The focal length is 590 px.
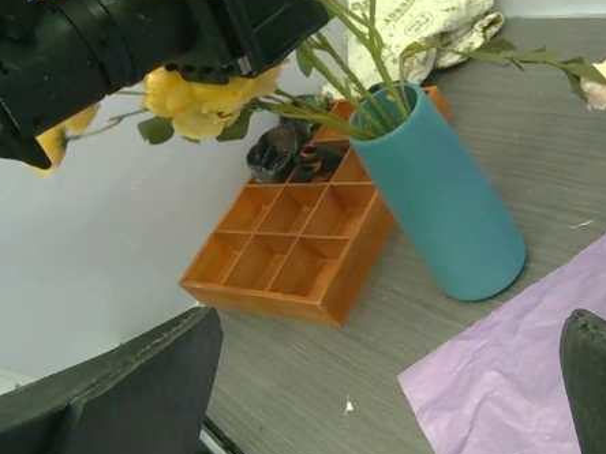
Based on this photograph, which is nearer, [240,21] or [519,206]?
[240,21]

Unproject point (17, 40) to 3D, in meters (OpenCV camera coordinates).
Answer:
(-0.127, -0.084, 0.292)

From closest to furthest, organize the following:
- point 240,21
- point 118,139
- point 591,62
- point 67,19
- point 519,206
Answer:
1. point 67,19
2. point 240,21
3. point 519,206
4. point 591,62
5. point 118,139

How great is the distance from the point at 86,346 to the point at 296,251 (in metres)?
0.34

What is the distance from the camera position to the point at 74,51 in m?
0.30

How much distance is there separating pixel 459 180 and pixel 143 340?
0.40 meters

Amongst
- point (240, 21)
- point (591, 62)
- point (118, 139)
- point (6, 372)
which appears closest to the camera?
point (240, 21)

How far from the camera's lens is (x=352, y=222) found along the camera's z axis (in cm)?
75.0

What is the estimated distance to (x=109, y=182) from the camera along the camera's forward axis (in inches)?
32.33

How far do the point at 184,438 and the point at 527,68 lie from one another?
75.5cm

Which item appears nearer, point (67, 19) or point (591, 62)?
point (67, 19)

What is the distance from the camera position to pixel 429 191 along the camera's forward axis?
475mm

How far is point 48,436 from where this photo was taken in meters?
0.08

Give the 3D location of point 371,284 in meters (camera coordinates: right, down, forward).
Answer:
(0.080, 0.065, 0.666)

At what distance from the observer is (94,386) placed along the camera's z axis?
0.322 feet

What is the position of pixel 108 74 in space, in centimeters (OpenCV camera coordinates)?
(-9.5, -7.6, 31.5)

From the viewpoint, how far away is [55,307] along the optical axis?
0.82 m

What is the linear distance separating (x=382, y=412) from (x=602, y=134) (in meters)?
0.38

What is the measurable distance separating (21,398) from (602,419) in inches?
4.12

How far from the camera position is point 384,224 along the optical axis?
0.69m

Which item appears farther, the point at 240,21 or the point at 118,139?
the point at 118,139

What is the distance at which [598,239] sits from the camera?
0.52 meters

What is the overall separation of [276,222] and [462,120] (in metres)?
0.28
